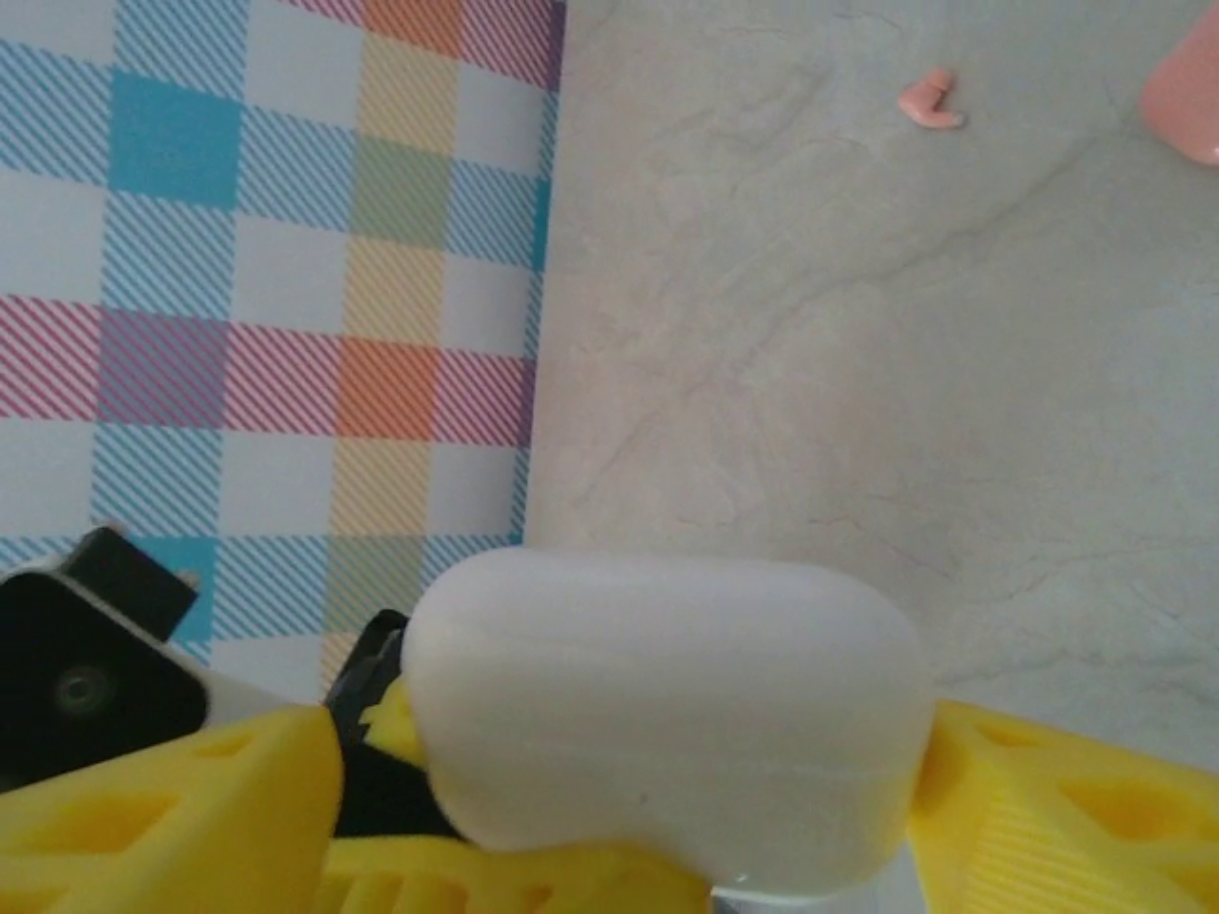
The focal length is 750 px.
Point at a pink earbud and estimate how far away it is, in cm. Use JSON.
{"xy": [930, 99], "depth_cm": 33.0}
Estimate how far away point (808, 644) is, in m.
0.07
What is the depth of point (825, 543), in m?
0.38
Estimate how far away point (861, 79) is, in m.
0.37
